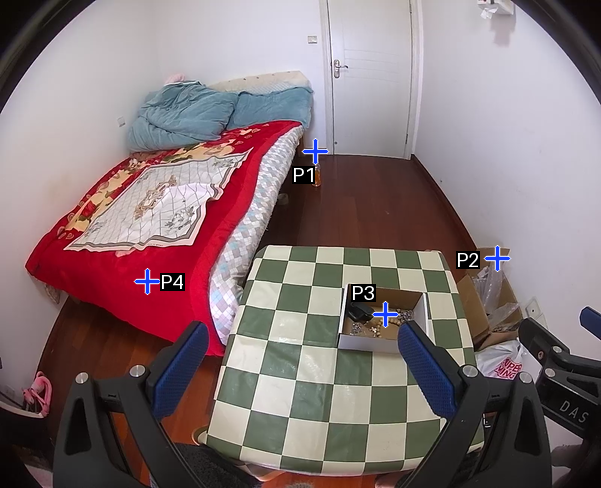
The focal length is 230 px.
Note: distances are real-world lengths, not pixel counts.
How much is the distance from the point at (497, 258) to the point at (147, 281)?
55.6 inches
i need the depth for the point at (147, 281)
22.3 inches
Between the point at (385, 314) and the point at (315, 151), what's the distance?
88.3 inches
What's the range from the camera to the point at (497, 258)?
31.6 inches
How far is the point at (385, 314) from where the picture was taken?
19.9 inches
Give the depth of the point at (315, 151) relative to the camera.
92.5 inches
